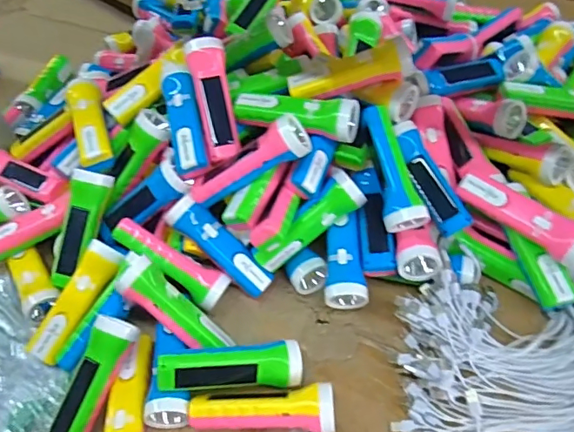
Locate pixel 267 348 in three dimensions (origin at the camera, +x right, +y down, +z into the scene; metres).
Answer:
(-0.023, 0.155, 0.574)

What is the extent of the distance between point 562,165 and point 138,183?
1.872 ft

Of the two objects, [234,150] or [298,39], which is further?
[298,39]

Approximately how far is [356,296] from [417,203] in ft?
0.452

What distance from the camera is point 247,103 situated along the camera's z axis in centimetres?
65.2

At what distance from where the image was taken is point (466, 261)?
0.625m

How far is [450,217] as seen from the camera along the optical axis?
0.629m

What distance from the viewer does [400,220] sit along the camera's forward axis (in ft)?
1.940

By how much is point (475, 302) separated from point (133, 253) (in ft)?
1.418

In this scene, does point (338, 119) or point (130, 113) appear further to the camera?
point (130, 113)

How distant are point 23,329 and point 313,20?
66.4 centimetres

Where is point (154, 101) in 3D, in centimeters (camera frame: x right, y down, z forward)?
(-19.3, -16.6, 71.5)

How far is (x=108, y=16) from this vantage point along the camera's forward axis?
123.7 cm

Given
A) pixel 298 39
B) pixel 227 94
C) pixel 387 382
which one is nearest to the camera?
pixel 387 382

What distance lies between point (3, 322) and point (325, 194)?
462 millimetres

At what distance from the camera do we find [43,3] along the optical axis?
4.084 ft

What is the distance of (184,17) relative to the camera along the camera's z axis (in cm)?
89.6

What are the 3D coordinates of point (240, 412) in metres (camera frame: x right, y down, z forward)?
(-0.051, 0.215, 0.539)

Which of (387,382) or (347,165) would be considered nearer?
(387,382)

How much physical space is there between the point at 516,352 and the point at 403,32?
0.553 metres

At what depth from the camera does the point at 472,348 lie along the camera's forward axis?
0.558 m

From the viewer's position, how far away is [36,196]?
2.355 feet

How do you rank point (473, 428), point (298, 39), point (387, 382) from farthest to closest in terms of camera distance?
point (298, 39), point (387, 382), point (473, 428)
